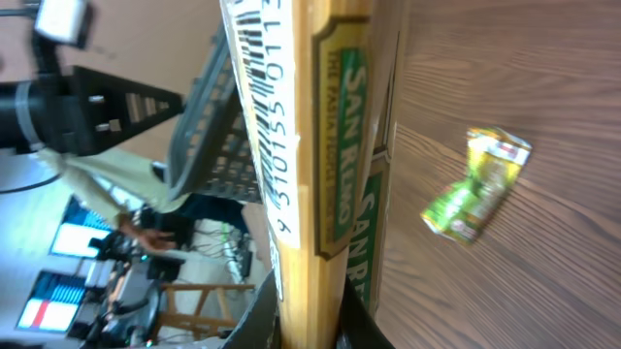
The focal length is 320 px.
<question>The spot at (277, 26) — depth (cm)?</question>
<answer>5.4 centimetres</answer>
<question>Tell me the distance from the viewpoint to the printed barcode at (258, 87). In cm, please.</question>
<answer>6.2 centimetres</answer>
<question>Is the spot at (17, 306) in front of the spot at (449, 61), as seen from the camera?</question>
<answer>no</answer>
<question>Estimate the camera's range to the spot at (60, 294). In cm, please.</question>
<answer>260.3 centimetres</answer>
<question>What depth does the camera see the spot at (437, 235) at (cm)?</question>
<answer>40.6 centimetres</answer>
